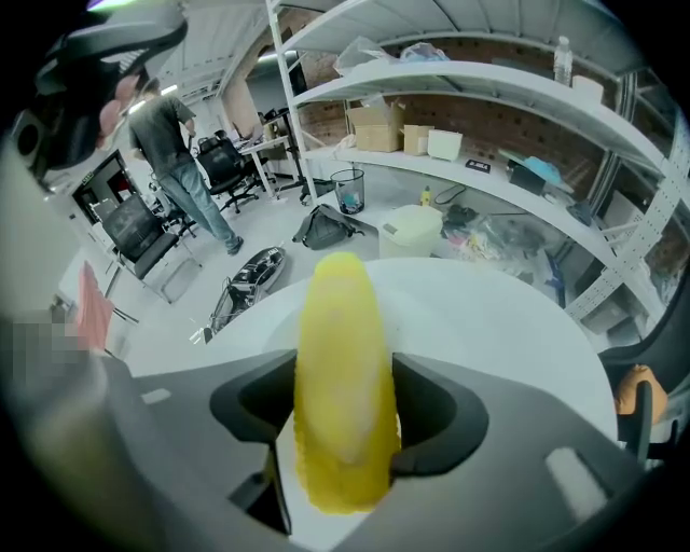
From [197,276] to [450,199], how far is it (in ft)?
7.485

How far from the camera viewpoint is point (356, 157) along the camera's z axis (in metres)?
0.816

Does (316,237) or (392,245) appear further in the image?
(316,237)

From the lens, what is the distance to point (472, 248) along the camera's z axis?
739mm

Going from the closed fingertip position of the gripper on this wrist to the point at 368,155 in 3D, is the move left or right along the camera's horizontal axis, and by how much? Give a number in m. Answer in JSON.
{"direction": "right", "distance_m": 0.122}

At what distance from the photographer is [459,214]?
89.7 centimetres

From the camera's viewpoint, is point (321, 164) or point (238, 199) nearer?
point (321, 164)

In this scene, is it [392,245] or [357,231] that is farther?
[357,231]

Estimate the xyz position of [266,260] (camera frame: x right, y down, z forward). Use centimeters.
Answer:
(-56.1, -9.6, 106.9)

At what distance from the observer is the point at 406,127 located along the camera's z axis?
58.2cm

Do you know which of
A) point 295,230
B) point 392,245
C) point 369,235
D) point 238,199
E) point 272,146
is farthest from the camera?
point 238,199

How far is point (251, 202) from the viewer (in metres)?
2.121

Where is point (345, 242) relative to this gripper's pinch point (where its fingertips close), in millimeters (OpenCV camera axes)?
(-3, -298, 1115)

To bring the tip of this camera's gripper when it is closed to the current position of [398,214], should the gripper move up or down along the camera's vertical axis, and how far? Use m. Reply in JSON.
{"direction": "up", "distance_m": 0.327}

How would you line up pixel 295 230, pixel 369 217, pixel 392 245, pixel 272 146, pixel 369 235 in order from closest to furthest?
pixel 392 245 < pixel 369 217 < pixel 369 235 < pixel 295 230 < pixel 272 146

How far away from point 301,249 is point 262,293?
0.509 meters

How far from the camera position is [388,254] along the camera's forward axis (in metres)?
0.730

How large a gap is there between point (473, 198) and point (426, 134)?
2.026 ft

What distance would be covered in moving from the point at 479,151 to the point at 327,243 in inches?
48.83

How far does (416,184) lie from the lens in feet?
3.915

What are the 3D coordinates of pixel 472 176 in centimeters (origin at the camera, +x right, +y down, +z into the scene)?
(49.5, -38.6, 48.7)

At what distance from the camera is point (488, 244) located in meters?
0.703

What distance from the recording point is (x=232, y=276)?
119.6cm

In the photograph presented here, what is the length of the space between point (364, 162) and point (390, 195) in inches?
19.30

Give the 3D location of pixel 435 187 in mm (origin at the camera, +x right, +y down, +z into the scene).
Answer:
(685, -678, 1086)

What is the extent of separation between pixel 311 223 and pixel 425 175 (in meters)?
0.991

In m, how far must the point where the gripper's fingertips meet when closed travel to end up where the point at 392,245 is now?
0.609
